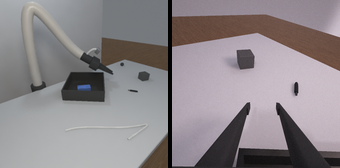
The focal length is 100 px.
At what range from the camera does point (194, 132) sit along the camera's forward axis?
0.18 m

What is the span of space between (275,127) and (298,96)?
0.367 feet

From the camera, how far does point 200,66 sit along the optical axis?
0.32 metres

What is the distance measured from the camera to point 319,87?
0.931 ft

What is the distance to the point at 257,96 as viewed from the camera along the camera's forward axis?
0.798ft

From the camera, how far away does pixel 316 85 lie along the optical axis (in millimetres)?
288

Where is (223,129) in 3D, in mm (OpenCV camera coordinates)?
(-58, 83, 184)

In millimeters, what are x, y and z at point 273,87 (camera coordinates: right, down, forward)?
(50, 10, 270)

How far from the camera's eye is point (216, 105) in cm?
22.0

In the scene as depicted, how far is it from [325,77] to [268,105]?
0.803 feet

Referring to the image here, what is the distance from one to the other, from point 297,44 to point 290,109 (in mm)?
2521

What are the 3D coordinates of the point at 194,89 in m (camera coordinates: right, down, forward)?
(-0.148, 0.014, 0.248)

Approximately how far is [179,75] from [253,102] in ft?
0.71

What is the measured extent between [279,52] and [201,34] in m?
2.44

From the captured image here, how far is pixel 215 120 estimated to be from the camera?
0.20 metres

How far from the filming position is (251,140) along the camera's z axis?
173mm

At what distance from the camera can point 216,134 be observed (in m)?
0.18
